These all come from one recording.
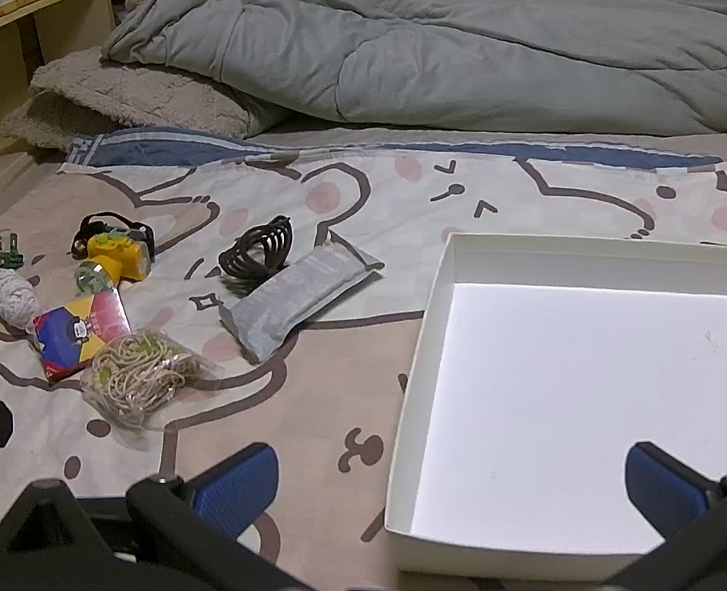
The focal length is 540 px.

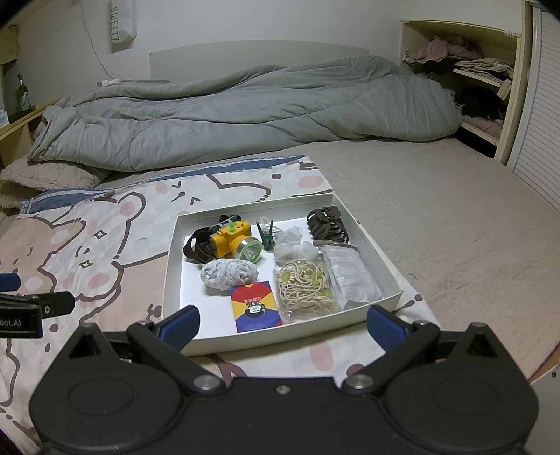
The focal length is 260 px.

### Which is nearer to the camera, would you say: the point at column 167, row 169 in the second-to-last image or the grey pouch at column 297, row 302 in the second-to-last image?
Of the grey pouch at column 297, row 302 in the second-to-last image and the point at column 167, row 169 in the second-to-last image, the one nearer the lens is the grey pouch at column 297, row 302 in the second-to-last image.

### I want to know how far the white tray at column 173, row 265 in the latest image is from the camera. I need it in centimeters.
As far as I can tell, the white tray at column 173, row 265 in the latest image is 39.1 cm from the camera.

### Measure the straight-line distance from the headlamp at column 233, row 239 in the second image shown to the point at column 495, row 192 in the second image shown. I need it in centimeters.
The segment joining the headlamp at column 233, row 239 in the second image shown and the point at column 495, row 192 in the second image shown has a length of 84.0 cm.

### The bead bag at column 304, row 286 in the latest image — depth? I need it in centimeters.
The camera sees the bead bag at column 304, row 286 in the latest image at a depth of 35.6 cm.

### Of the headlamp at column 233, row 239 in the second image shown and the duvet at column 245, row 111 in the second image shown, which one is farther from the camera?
Of the duvet at column 245, row 111 in the second image shown and the headlamp at column 233, row 239 in the second image shown, the one with the larger depth is the duvet.

